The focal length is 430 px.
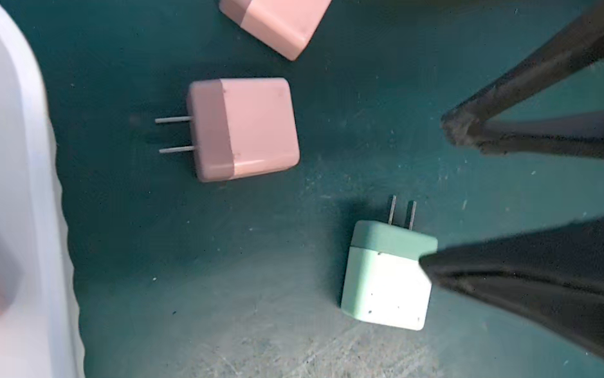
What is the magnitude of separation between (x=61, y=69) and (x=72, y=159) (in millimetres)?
37

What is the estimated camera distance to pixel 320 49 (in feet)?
0.75

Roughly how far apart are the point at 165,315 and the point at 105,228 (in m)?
0.04

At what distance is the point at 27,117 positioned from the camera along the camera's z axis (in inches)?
5.32

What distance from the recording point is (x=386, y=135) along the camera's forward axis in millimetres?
239

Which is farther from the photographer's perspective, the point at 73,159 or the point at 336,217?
the point at 336,217

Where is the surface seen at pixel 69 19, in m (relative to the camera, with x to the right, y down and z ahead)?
(-0.102, -0.071, 0.199)

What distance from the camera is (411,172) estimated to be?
0.24m

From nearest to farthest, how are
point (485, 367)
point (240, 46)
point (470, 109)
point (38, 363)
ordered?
point (470, 109)
point (38, 363)
point (240, 46)
point (485, 367)

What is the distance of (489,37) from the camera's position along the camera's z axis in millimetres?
260

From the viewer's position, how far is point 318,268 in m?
0.23

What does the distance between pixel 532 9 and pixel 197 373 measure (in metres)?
0.29

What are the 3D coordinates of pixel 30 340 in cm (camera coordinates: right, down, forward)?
(-10.5, 5.4, 18.9)

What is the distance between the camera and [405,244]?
0.694 feet

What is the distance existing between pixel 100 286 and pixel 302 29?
13.9cm

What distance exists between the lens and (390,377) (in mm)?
236

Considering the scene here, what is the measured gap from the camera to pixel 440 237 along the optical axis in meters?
0.25

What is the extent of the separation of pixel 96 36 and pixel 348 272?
0.519 feet

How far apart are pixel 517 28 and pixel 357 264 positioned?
0.605ft

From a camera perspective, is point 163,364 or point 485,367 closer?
point 163,364

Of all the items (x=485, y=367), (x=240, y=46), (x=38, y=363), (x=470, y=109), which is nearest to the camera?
(x=470, y=109)

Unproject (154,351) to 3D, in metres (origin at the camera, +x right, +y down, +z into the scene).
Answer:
(-0.063, 0.065, 0.206)

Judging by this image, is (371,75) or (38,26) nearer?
(38,26)
